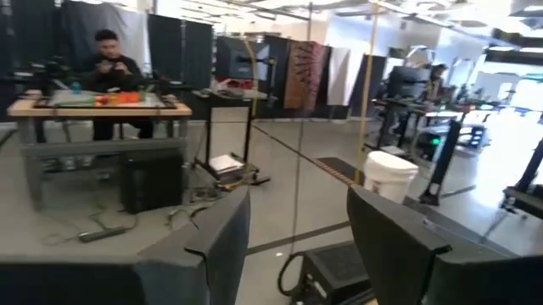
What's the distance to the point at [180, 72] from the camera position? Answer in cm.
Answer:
Roughly 312.4 centimetres from the viewpoint.
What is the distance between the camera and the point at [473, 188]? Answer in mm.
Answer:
Around 3702 millimetres.
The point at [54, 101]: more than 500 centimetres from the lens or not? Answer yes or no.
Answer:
No
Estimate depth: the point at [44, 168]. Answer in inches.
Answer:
Close to 88.7 inches.
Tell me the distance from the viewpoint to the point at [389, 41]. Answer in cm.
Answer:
Roughly 534.7 centimetres.
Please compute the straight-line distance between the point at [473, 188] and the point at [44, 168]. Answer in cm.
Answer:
It's about 484.0 centimetres.
